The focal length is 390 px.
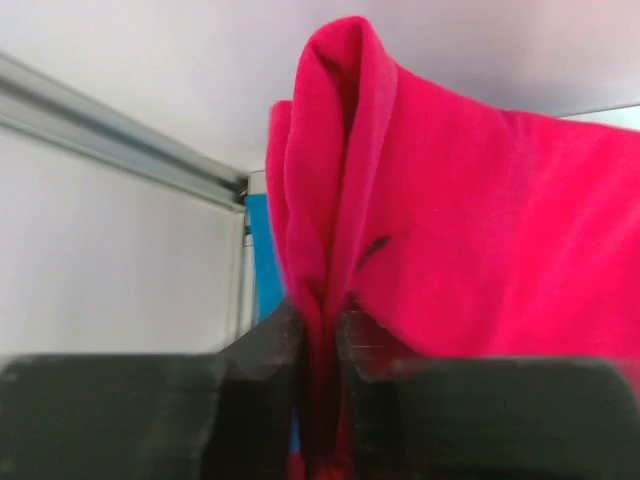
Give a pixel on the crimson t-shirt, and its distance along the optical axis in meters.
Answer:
(460, 230), 0.194 meters

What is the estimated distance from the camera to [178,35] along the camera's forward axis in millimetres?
184

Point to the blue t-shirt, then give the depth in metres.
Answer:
(262, 255), 0.293 metres

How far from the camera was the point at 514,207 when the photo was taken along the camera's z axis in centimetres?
20.5

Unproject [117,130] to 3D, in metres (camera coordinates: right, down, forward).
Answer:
(-0.142, -0.078, 0.267)

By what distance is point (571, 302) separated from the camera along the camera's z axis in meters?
0.208

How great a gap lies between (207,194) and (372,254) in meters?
0.231

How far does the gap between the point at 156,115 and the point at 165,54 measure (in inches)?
2.92

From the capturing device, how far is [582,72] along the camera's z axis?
0.660 ft

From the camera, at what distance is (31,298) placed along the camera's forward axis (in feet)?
0.762

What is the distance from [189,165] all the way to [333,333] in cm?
26.7

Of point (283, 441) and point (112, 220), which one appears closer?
point (283, 441)

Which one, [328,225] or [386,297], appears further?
[386,297]

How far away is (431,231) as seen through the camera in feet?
0.619

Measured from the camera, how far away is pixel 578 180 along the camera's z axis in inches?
8.29

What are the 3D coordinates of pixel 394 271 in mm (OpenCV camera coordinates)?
(33, 13, 181)

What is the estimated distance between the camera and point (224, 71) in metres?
0.211

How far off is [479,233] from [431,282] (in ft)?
0.124
